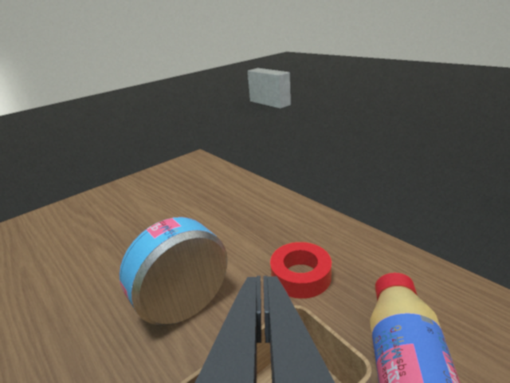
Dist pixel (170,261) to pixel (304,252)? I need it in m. 0.135 metres.
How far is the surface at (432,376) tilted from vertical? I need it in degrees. 85 degrees.
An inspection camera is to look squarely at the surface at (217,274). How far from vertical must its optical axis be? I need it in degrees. 90 degrees.
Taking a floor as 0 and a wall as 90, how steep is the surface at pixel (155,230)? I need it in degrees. 8 degrees.
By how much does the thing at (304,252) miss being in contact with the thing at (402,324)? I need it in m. 0.041 metres.
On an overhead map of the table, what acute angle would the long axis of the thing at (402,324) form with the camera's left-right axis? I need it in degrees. 81 degrees.
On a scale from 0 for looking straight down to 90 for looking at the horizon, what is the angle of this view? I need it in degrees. 61 degrees.
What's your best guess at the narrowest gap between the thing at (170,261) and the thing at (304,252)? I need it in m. 0.041 metres.
